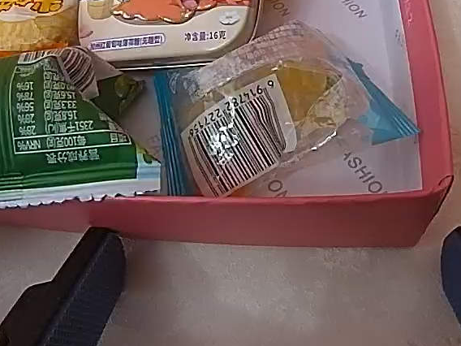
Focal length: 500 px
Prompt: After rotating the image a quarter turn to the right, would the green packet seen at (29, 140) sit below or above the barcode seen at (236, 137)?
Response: above

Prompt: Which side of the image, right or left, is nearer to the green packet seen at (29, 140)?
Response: left

